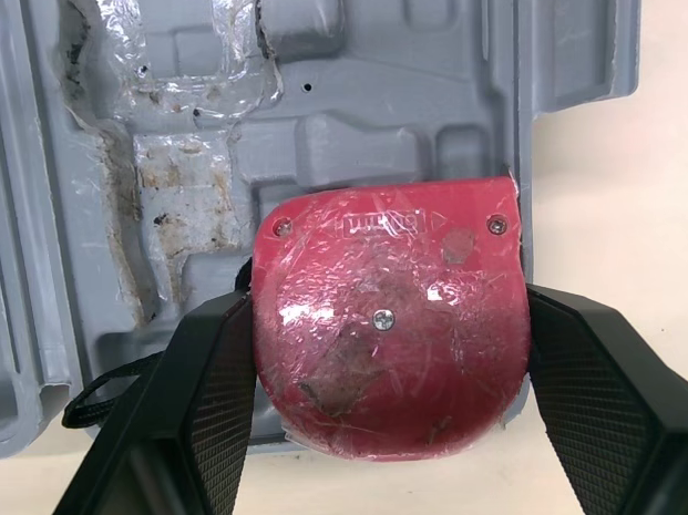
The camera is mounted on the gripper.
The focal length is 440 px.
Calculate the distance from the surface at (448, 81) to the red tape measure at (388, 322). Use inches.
2.6 inches

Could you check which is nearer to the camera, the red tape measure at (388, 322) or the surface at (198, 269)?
the red tape measure at (388, 322)

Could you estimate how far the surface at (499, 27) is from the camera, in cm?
11.0 centimetres

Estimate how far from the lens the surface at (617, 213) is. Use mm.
129 millimetres

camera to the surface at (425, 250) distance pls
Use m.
0.092 metres

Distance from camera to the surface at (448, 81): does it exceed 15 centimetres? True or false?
false

